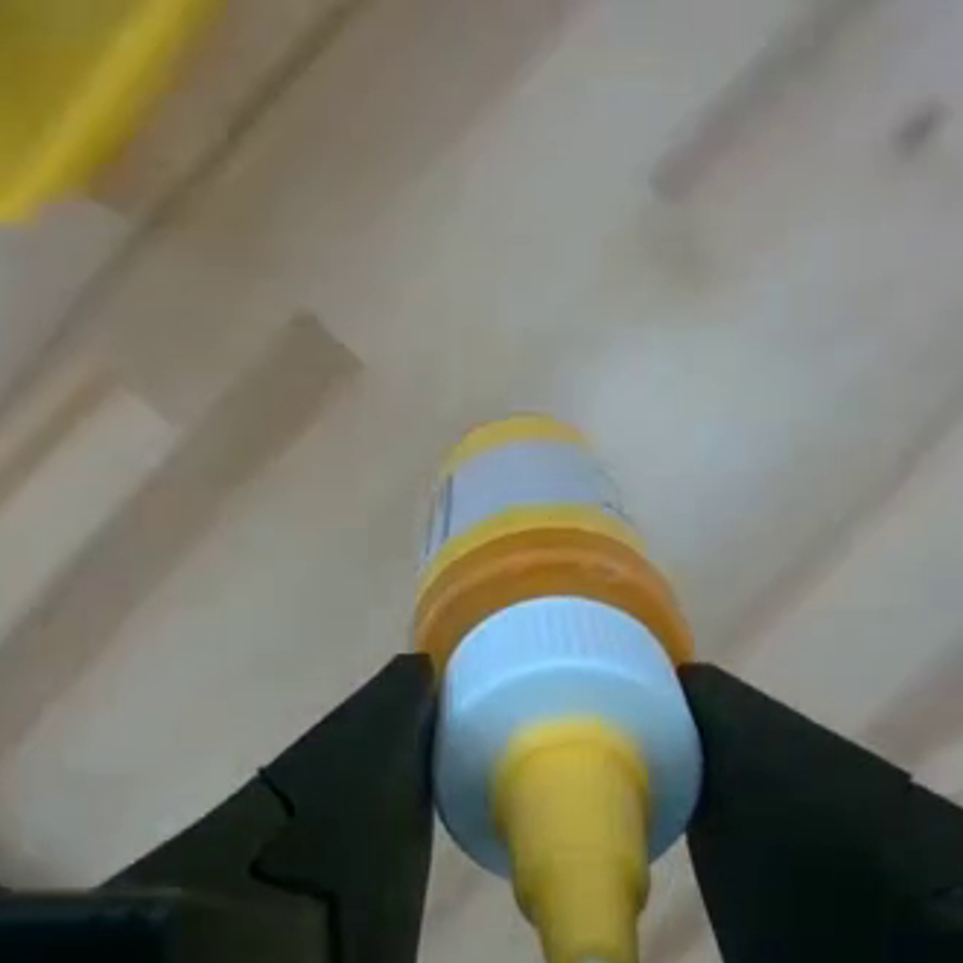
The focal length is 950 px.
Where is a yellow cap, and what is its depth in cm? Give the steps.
Pixel: (573, 774)
Opposite edges: (512, 862), (646, 862)
Size in pixels = 646 − 512 = 134 px
Physical size ≈ 1.2 cm
Depth = focal length × physical size / size in pixels = 950 × 1.2 / 134 = 8.5 cm
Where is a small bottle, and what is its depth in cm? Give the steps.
Pixel: (550, 617)
Opposite edges: (438, 727), (681, 695)
Size in pixels = √((681 − 438)² + (727 − 695)²) = 245 px
Physical size ≈ 2.4 cm
Depth = focal length × physical size / size in pixels = 950 × 2.4 / 245 = 9.3 cm
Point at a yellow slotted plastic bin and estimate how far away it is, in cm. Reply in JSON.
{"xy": [4, 97], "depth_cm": 25.4}
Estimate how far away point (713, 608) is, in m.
0.30
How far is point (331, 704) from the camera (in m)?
0.30
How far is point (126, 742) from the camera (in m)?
0.30
